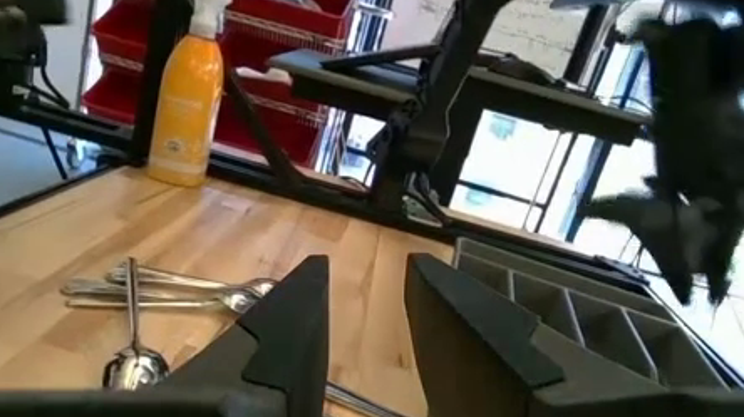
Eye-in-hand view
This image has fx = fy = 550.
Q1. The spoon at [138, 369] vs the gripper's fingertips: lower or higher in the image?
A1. lower

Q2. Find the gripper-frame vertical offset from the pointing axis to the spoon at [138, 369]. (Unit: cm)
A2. down by 17.3cm

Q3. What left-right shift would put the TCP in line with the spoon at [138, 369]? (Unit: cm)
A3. left by 12.7cm

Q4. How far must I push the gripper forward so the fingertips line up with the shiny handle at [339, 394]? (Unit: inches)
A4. 8.4in

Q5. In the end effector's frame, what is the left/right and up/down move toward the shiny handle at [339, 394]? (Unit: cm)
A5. right by 0.2cm, then down by 21.6cm

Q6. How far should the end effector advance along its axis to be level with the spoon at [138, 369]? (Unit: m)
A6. 0.186m

